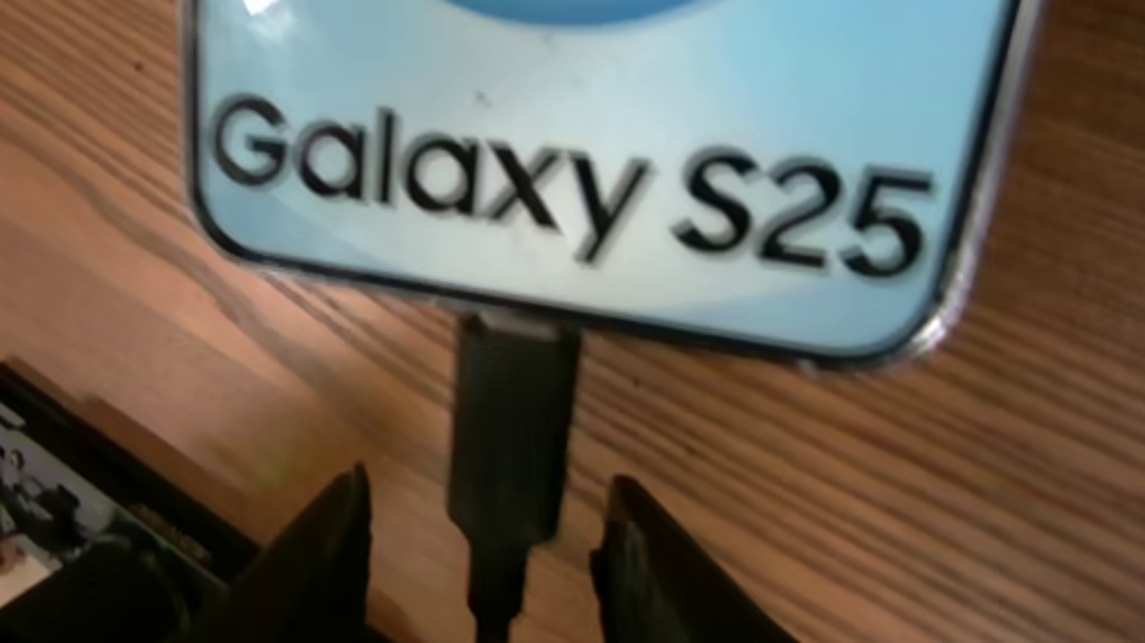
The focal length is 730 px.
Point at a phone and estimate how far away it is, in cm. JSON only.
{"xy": [601, 75], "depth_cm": 6.1}
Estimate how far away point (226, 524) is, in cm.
33.0
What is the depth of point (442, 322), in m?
0.256
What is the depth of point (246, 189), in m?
0.072
